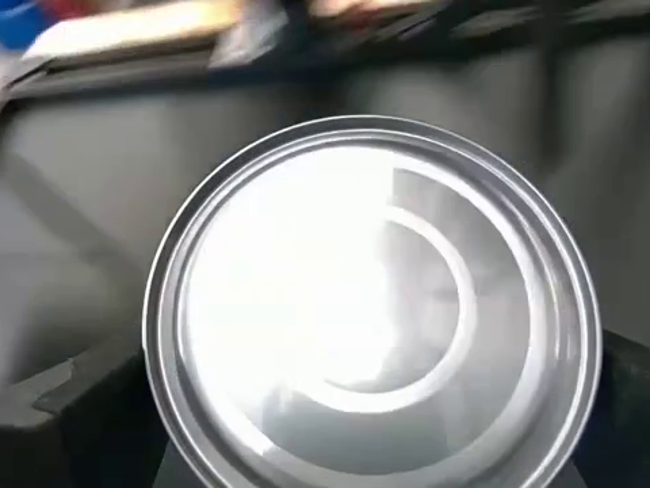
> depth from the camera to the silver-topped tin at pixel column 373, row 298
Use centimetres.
Approximately 9.7 cm
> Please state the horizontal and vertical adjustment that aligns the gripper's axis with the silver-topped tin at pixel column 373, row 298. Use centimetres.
0.2 cm to the right; 1.2 cm up
